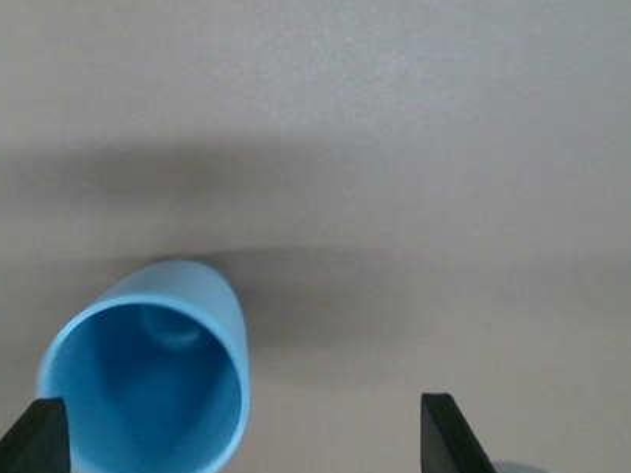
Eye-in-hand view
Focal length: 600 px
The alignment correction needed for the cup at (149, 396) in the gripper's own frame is 2.0 in to the left and 1.9 in down.
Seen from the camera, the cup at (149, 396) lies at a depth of 10.8 in.
